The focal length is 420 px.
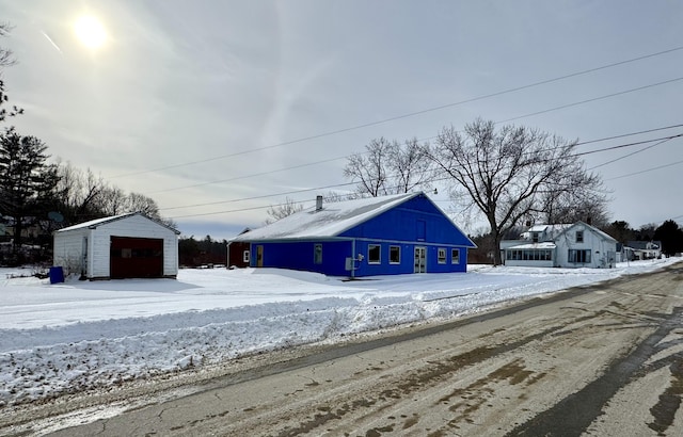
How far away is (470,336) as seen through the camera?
832 cm

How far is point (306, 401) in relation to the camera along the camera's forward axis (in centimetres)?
464

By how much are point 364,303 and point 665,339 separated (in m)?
7.03

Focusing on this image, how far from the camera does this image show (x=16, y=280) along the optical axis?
20141mm

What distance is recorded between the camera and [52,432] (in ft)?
12.6

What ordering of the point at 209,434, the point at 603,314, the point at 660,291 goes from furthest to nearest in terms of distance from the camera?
the point at 660,291, the point at 603,314, the point at 209,434

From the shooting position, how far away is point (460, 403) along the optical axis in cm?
460

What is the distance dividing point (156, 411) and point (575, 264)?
5481cm

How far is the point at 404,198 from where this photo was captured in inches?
1062

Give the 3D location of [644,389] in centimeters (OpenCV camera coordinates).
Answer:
(370, 209, 515)

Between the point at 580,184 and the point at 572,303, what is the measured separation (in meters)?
28.4

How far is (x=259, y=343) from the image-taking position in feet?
24.4

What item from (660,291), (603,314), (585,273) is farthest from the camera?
(585,273)

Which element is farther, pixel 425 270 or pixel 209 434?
pixel 425 270

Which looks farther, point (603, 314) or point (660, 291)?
point (660, 291)

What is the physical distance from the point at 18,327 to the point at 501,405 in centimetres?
763

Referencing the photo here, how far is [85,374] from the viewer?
18.1ft

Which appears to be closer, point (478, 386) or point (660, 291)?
point (478, 386)

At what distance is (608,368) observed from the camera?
19.9ft

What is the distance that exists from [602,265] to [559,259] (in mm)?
4554

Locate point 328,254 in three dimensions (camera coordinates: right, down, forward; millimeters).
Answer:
(-778, 2085, 24578)

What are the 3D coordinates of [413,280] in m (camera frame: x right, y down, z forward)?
(3.92, 3.39, 22.92)

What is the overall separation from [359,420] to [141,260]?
19.6m
